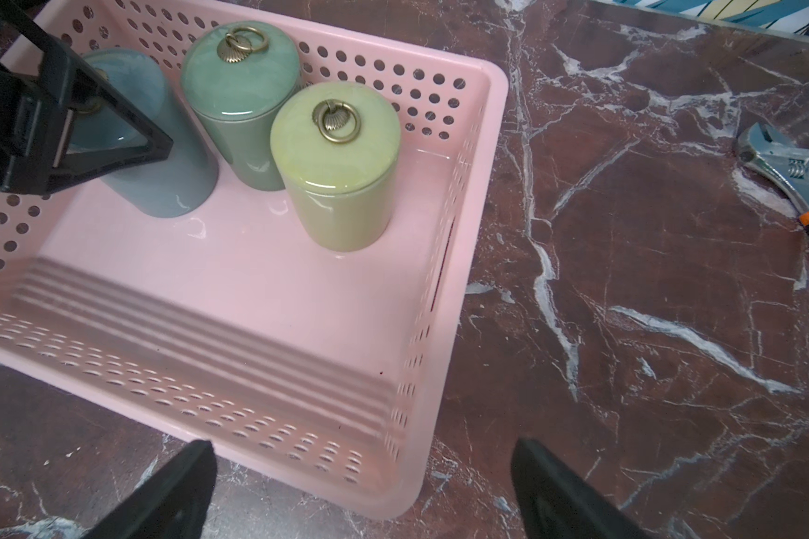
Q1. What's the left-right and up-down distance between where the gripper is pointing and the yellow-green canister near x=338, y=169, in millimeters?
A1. left 15 mm, up 59 mm

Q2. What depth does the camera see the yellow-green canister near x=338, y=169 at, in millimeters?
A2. 177 mm

